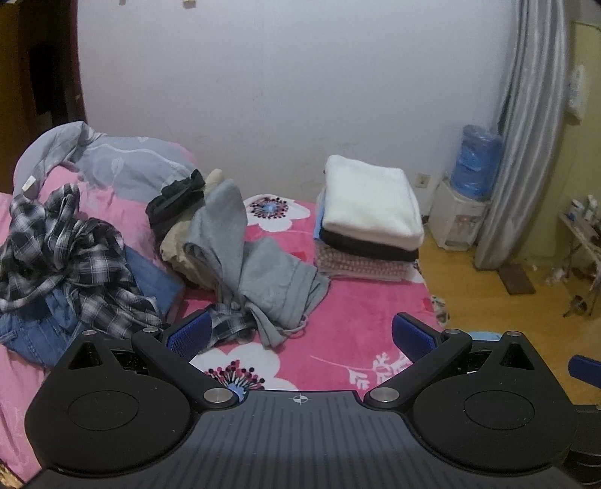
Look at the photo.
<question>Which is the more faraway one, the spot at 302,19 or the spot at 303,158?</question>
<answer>spot at 303,158</answer>
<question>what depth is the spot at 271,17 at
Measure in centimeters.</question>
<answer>105.6</answer>
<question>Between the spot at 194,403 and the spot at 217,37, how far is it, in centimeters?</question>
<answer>159.6</answer>
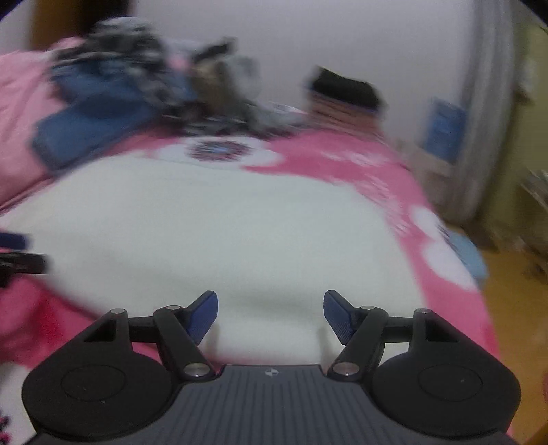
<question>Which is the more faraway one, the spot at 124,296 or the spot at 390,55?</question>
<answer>spot at 390,55</answer>
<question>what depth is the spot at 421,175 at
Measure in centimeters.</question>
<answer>148.4</answer>
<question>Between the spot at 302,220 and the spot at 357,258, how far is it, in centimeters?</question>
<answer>8.0</answer>
